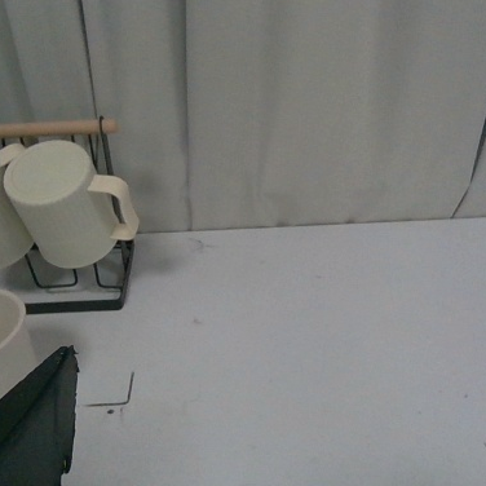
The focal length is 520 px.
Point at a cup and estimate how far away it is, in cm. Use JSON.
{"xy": [57, 191], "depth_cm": 42.3}
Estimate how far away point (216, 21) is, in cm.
49.0
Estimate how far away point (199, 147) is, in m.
0.58
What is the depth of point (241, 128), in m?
0.56
